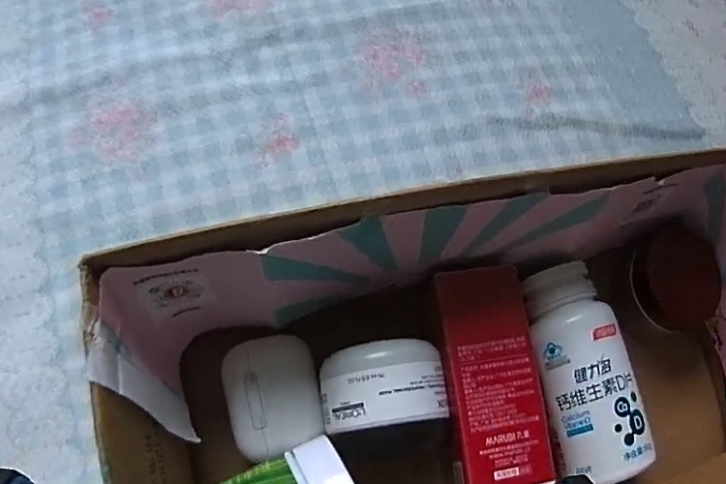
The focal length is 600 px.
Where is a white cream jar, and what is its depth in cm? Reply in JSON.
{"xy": [383, 384], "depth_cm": 23.5}
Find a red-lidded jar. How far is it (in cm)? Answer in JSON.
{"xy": [675, 287], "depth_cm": 25.8}
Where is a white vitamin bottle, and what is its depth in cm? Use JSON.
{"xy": [588, 375], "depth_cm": 24.3}
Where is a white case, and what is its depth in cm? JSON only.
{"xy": [268, 398], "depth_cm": 26.4}
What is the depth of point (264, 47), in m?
0.34
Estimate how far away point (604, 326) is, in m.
0.25
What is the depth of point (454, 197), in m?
0.21
